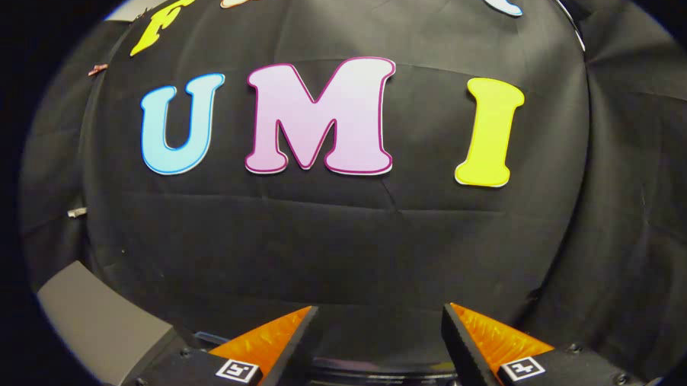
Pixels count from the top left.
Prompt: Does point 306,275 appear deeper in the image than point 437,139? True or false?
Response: true

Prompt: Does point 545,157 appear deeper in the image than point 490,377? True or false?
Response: true

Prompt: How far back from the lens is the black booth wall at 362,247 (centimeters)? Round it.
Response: I'd estimate 61 centimetres.

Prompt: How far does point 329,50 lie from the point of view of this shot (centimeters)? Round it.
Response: I'd say 51 centimetres.

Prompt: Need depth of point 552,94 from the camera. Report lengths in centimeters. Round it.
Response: The camera is 48 centimetres from point 552,94.

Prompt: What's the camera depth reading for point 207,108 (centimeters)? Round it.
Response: Estimated at 56 centimetres.

